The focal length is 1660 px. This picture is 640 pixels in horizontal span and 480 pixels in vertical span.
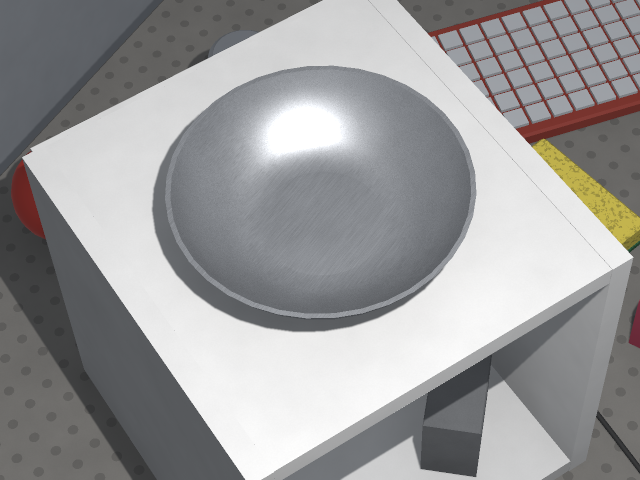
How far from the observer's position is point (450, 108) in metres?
1.029

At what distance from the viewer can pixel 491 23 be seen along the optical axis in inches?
54.70

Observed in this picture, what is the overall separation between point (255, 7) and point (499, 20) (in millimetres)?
210

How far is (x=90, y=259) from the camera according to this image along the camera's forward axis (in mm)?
980

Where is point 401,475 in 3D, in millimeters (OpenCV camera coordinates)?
(57, 165, 1162)

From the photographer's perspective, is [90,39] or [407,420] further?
[90,39]

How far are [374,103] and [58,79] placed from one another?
0.727 m

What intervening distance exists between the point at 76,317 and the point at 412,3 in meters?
0.456

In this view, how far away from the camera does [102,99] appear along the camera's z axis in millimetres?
1377

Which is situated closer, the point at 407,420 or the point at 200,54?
the point at 407,420

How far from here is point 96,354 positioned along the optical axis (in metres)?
1.143

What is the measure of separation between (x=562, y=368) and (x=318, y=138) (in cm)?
23.5

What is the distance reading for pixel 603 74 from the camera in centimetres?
135.9

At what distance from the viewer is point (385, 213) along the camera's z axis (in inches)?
38.62

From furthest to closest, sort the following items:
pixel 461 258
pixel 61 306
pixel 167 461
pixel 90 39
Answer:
1. pixel 90 39
2. pixel 61 306
3. pixel 167 461
4. pixel 461 258

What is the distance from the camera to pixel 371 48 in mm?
1058

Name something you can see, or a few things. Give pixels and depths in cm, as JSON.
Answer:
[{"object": "bowl", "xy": [320, 192], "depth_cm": 99.1}]

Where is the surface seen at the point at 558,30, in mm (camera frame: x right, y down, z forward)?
(198, -174, 1383)
